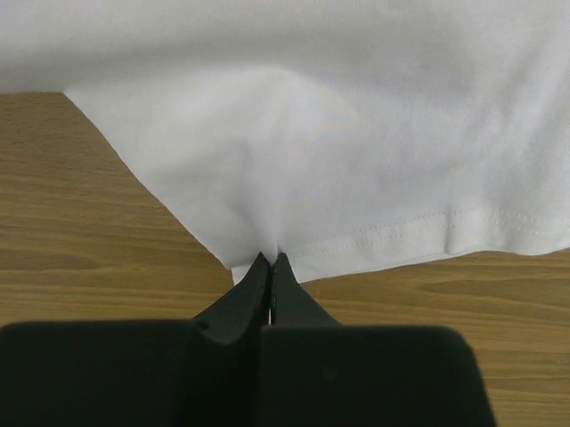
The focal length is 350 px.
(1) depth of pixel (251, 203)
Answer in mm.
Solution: around 140 mm
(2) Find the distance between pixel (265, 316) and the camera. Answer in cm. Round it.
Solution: around 8 cm
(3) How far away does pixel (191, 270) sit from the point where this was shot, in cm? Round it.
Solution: around 16 cm
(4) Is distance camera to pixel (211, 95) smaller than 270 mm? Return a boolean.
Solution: true
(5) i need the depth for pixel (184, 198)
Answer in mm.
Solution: around 140 mm
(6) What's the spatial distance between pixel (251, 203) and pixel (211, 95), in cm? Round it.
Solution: around 4 cm
